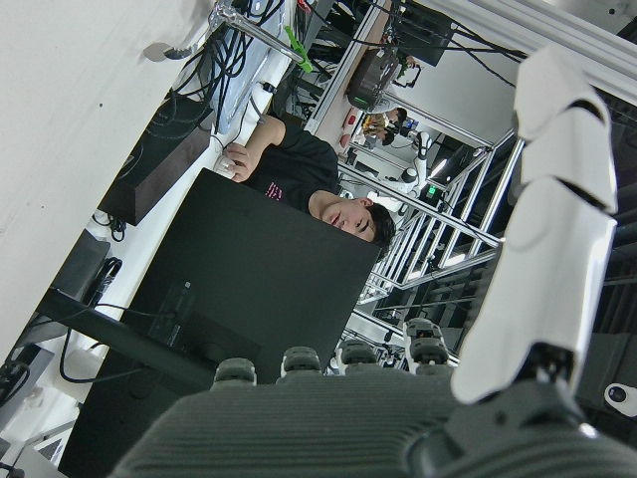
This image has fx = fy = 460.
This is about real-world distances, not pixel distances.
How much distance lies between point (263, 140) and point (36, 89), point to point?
approx. 947mm
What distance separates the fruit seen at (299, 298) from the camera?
fruit not visible
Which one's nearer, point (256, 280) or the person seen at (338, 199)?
point (256, 280)
